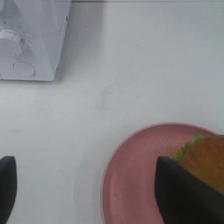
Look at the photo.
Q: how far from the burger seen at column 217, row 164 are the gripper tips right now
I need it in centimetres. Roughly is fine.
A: 19
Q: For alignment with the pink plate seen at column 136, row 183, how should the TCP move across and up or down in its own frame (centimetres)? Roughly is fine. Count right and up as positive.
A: [7, -14]
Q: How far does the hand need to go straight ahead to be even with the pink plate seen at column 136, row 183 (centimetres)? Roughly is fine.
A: 18
